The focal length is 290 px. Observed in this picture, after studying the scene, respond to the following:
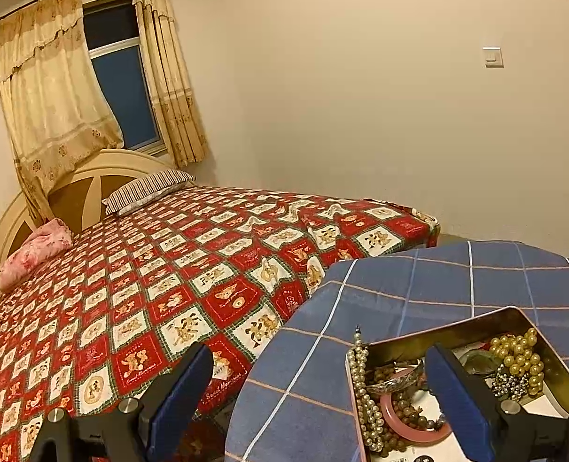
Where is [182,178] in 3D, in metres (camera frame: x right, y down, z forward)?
(-0.690, -0.363, 1.850)

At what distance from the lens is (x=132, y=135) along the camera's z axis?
1984mm

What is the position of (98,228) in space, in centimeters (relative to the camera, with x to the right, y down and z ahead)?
(-121.6, -5.1, 160.1)

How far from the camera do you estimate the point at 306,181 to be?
7.264 ft

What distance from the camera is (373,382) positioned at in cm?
23.9

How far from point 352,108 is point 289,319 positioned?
60.17 inches

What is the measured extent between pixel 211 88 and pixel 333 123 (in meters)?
1.210

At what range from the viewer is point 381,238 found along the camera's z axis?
1.806 feet

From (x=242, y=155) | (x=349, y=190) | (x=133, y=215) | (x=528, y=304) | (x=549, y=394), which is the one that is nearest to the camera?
(x=549, y=394)

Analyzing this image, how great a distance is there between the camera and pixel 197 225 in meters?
0.956

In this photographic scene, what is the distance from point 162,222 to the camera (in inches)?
46.46

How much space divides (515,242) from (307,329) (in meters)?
0.401

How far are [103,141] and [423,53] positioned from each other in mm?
2117

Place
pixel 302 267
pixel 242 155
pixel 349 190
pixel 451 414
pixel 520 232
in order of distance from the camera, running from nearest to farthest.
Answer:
pixel 451 414, pixel 302 267, pixel 520 232, pixel 349 190, pixel 242 155

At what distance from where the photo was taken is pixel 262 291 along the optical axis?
460 millimetres

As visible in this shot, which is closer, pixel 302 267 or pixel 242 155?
pixel 302 267

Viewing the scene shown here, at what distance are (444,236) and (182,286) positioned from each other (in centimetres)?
145.4

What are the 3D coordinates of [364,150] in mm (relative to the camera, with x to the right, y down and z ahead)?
(478, -499, 1675)

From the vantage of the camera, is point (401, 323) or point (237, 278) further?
point (237, 278)

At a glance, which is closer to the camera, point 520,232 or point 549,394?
point 549,394

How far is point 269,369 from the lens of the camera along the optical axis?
31.0cm

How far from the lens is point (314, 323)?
14.30 inches

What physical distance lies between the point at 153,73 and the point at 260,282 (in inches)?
85.98
